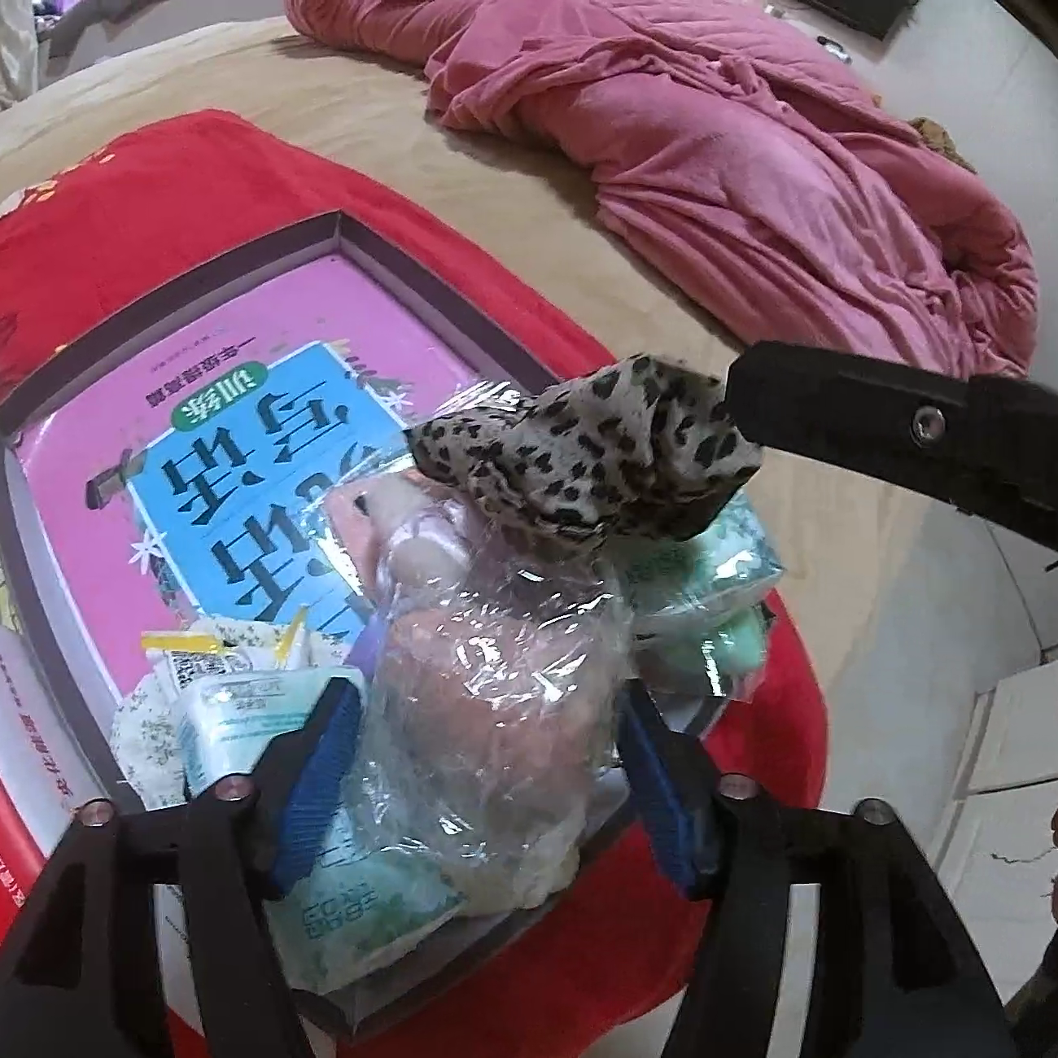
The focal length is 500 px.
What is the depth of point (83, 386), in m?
0.178
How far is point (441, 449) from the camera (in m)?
0.140
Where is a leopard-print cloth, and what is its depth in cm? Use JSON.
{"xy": [637, 446], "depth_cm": 9.6}
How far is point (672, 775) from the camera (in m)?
0.080
